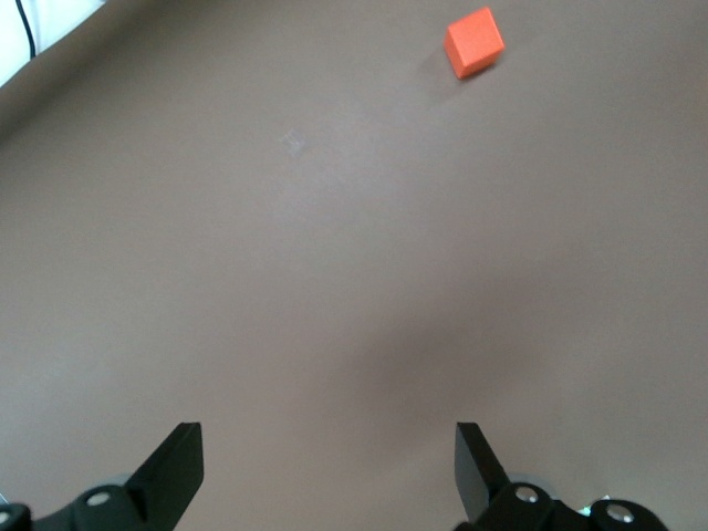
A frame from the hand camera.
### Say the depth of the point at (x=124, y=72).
55.0 cm

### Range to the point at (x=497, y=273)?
55.8 cm

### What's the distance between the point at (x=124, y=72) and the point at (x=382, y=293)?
44.2 cm

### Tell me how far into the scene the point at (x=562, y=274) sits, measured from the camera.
55.2 cm

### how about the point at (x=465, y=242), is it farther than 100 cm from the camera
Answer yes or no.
no

